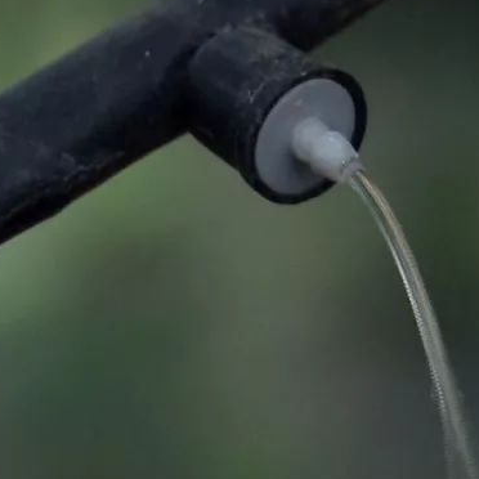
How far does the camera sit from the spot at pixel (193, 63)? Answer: 227mm
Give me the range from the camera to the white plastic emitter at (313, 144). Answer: 222mm
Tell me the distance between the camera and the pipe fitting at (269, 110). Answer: 219mm
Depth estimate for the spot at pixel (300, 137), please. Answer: 222mm
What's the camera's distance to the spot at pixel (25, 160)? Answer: 221mm
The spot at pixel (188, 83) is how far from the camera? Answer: 228mm
